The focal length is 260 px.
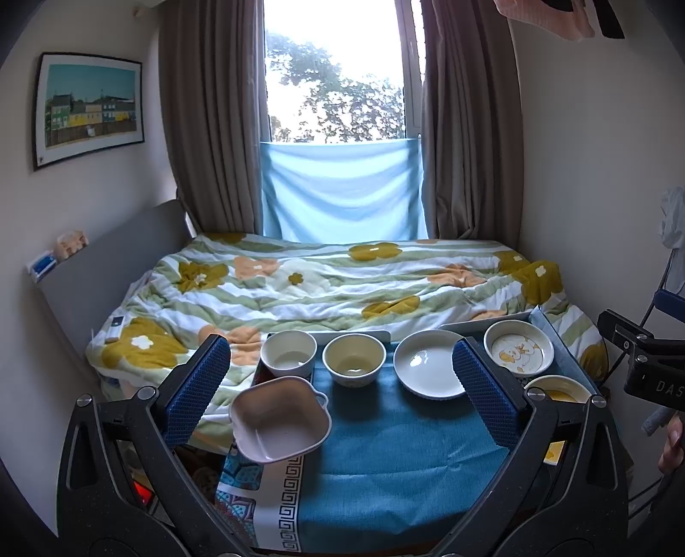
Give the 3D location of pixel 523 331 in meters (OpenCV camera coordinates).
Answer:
(0.429, 0.164, 0.506)

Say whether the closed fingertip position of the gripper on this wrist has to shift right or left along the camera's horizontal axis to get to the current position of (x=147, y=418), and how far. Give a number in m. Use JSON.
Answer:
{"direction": "left", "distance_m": 0.057}

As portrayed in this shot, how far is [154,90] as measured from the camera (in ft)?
3.281

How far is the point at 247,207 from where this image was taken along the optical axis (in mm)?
1498

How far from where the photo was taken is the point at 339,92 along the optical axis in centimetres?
137.4

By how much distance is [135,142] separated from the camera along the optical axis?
0.968 m

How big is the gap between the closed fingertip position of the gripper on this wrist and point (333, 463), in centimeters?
32.7

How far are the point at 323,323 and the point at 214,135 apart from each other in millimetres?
1195

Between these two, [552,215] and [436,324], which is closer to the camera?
[436,324]

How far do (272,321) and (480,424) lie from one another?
2.551 ft

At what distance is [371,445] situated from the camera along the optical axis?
34.3 centimetres

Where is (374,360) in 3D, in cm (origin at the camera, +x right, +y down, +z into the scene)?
(6.2, 19.1, 48.9)

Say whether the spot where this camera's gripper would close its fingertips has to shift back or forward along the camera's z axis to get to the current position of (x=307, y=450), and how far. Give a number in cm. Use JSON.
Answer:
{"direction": "forward", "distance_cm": 15.7}

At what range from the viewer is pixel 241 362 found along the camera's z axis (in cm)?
74.8

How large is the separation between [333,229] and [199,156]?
3.163 ft

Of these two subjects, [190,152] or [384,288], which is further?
[190,152]

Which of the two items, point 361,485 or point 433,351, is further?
point 433,351

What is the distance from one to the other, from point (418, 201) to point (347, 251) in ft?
2.075

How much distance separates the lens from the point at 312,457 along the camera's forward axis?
1.064 ft

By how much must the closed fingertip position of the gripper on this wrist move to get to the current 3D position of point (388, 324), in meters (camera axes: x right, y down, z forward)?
(0.148, 0.162, 0.699)

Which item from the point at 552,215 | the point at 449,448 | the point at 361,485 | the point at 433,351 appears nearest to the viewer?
the point at 361,485

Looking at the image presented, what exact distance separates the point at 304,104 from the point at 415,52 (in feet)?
2.568

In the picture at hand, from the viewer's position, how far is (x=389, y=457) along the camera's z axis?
1.046 ft

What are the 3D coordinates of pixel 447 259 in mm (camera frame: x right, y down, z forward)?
(498, -14, 1196)

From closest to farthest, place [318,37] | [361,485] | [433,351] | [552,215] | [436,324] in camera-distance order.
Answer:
[361,485] → [433,351] → [436,324] → [552,215] → [318,37]

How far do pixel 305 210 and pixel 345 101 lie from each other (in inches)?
28.94

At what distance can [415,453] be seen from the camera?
31.9 cm
